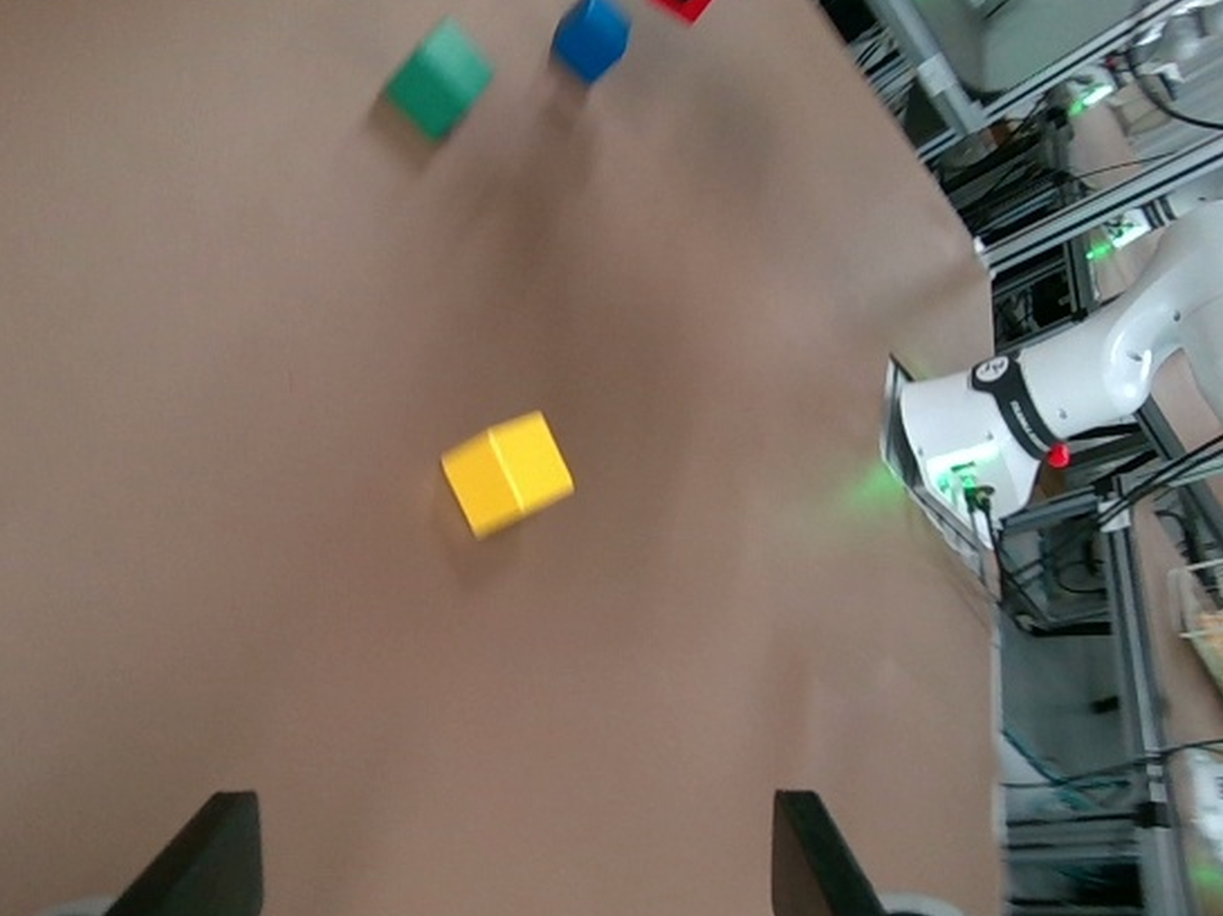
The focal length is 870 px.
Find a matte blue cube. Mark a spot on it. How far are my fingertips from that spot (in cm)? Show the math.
Where the fingertips would meet: at (520, 808), depth ≈ 16.4 cm
Matte blue cube: at (591, 43), depth ≈ 77.1 cm
Ahead = object depth - fingertip depth = 77.1 - 16.4 = 60.7 cm
Right of the fingertips ≈ 2.5 cm
Down from the fingertips ≈ -45.0 cm
Distance = sqrt(ahead^2 + right^2 + down^2) = sqrt(60.7^2 + 2.5^2 + (-45.0)^2) = 75.6 cm
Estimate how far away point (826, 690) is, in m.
0.747
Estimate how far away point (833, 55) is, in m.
1.423
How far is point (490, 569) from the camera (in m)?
0.538
